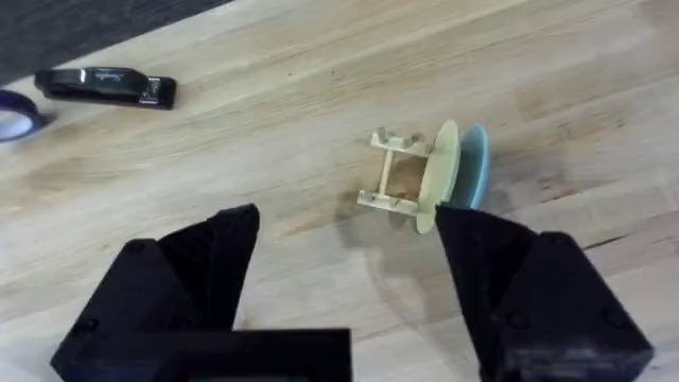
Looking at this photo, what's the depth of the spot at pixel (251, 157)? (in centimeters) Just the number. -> 47.9
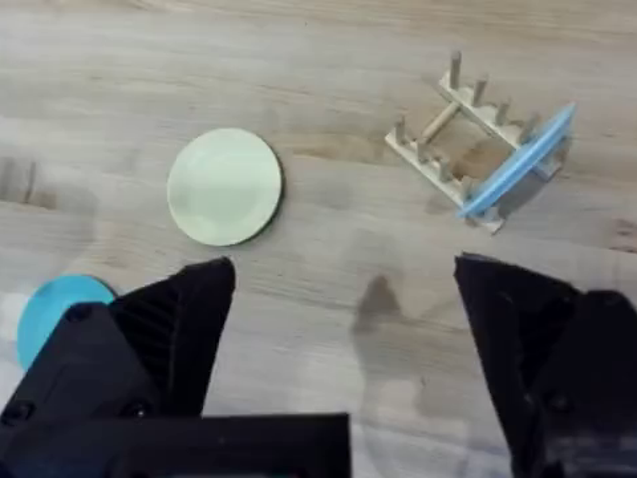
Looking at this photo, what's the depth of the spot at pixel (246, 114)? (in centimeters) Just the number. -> 48.1
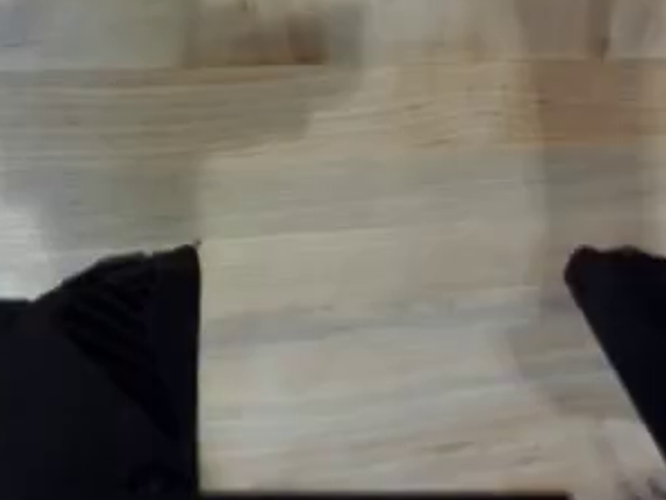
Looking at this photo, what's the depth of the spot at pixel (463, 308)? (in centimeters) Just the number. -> 50.9
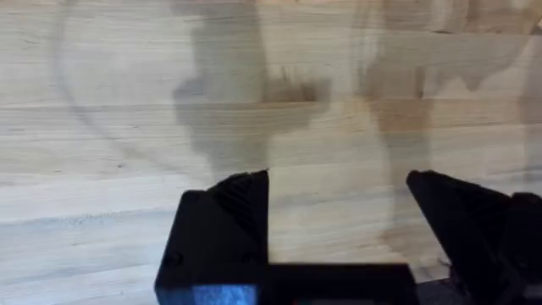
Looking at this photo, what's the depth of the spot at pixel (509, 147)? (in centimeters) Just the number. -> 52.5
